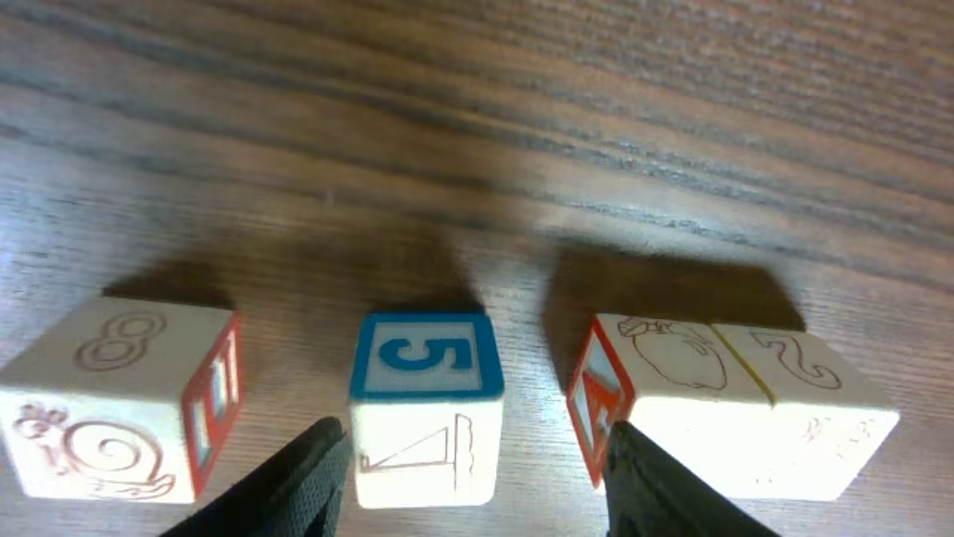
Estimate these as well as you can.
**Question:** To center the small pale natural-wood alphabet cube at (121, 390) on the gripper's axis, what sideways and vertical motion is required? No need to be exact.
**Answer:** left 6 cm; up 2 cm

